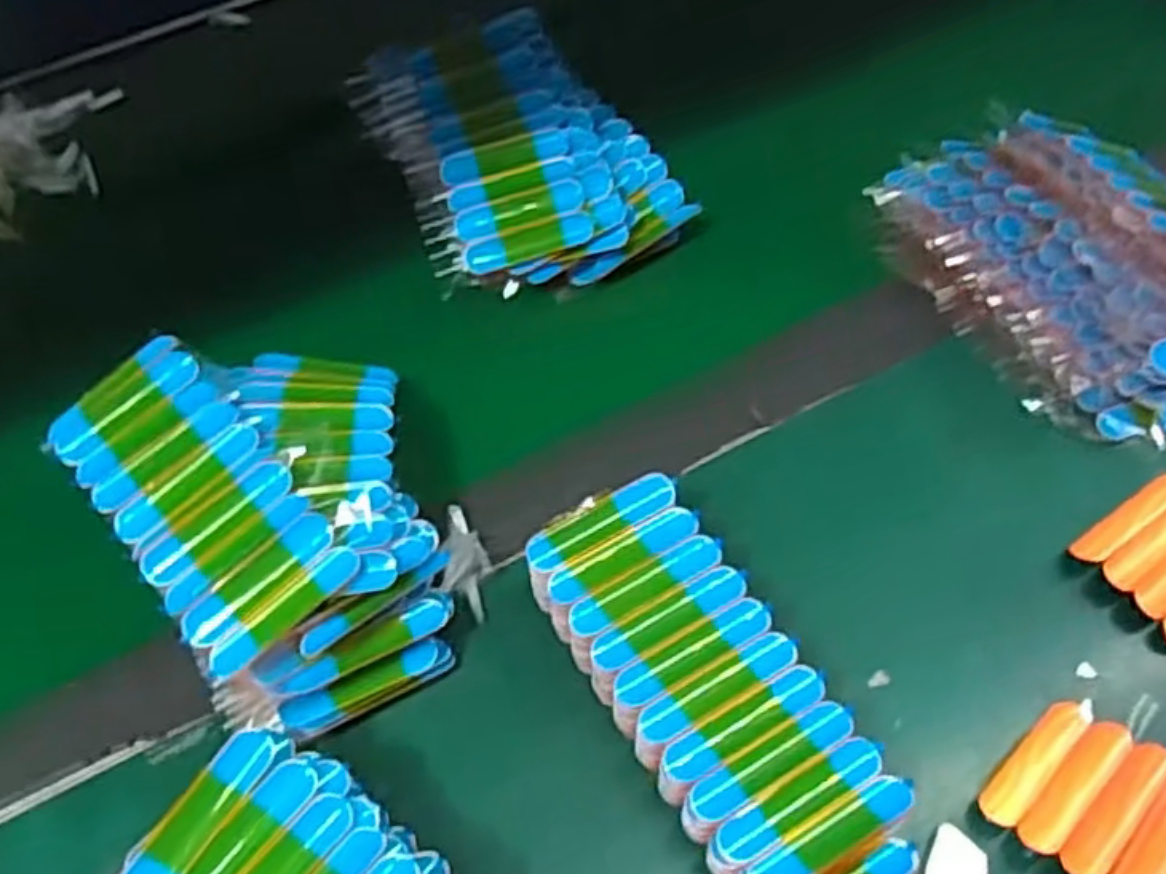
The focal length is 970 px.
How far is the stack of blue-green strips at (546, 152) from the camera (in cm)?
50.5
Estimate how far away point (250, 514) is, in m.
0.355
